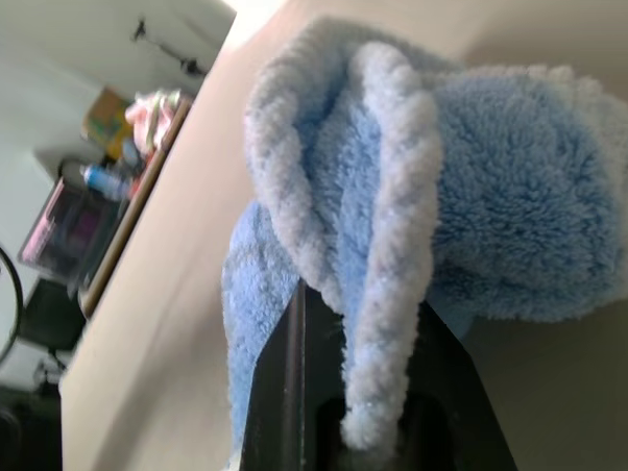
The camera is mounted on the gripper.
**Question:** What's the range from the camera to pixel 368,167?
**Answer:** Approximately 6.2cm.

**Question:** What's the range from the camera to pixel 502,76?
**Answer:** Approximately 7.2cm.

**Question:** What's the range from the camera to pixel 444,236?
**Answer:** Approximately 6.7cm.

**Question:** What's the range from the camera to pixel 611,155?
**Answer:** Approximately 6.4cm.

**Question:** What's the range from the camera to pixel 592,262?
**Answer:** Approximately 6.3cm.

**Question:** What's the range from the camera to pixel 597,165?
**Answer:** Approximately 6.3cm.

